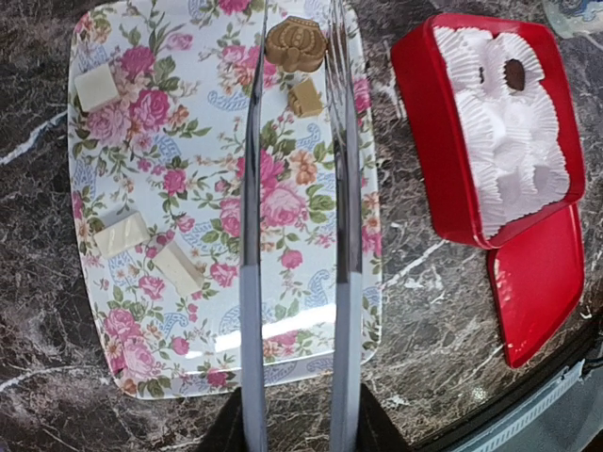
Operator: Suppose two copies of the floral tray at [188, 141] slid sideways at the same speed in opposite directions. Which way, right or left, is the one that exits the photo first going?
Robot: Left.
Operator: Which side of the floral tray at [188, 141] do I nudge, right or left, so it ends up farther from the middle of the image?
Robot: Right.
